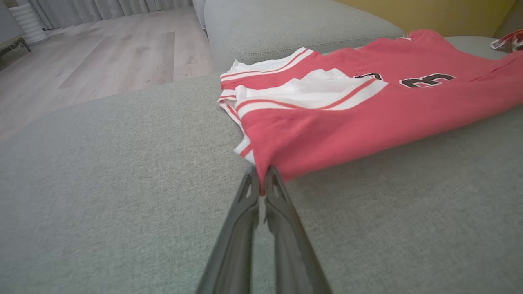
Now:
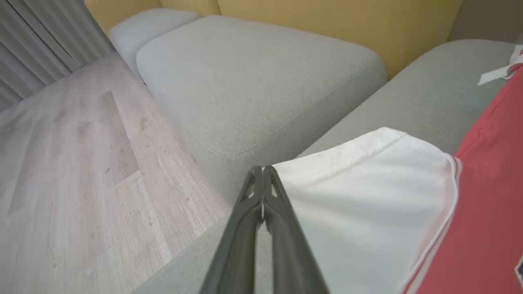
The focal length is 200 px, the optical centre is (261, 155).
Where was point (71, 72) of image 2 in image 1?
[149, 11]
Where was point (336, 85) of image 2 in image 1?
[353, 36]
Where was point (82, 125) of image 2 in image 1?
[141, 48]
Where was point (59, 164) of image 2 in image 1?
[112, 67]
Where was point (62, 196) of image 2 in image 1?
[105, 87]
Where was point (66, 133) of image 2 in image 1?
[126, 49]
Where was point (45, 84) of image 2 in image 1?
[124, 14]
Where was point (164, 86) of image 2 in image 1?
[218, 14]
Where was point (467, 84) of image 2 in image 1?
[458, 45]
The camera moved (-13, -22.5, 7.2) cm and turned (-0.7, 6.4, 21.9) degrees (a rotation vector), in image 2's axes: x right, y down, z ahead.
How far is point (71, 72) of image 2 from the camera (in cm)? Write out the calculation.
Same point in image 1: (149, 11)
Lens distortion: too large to triangulate
Depth by eye ≈ 241.7 cm
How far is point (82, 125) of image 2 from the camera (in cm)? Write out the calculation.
Same point in image 1: (141, 48)
Lens distortion: too large to triangulate
Depth by eye ≈ 139.4 cm
